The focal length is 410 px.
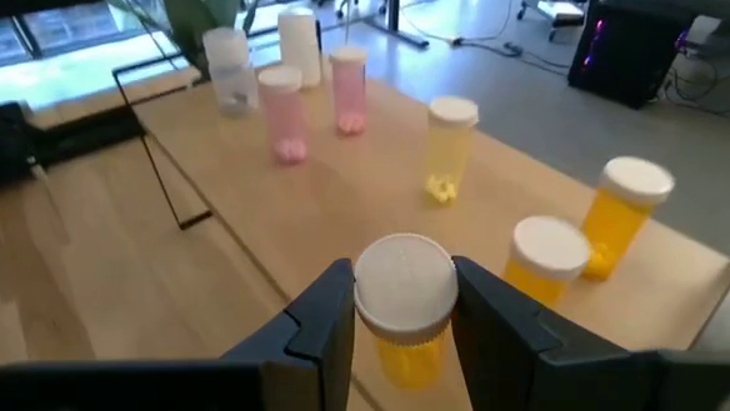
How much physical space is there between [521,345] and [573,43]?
142.26 inches

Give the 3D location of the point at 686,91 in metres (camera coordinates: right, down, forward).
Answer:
(1.960, -0.693, 2.443)

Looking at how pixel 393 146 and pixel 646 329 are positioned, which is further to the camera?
pixel 393 146

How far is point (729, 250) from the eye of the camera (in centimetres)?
153.2

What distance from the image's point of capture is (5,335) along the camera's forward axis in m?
0.350

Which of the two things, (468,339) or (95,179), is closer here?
(468,339)

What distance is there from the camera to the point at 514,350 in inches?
2.59

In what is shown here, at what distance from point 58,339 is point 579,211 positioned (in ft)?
1.396

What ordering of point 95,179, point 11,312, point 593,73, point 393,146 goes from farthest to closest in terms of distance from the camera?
1. point 593,73
2. point 95,179
3. point 11,312
4. point 393,146

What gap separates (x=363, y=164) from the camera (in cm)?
28.6

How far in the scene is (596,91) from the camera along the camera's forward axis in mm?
2492

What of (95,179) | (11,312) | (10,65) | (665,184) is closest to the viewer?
(665,184)

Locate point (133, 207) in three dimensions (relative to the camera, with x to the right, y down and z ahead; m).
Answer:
(-0.273, 0.003, 0.474)

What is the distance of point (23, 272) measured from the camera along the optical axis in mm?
402

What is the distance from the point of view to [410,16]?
3496 millimetres

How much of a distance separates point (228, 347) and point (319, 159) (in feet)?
0.603

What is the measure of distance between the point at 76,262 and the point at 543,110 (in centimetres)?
239.7

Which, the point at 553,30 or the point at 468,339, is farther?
the point at 553,30

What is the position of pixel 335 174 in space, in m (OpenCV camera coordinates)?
(-0.020, -0.021, 0.278)

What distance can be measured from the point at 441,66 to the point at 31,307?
2742 millimetres

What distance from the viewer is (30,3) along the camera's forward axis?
0.740m

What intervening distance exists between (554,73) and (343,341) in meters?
3.045

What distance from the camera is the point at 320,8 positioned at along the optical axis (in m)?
3.760
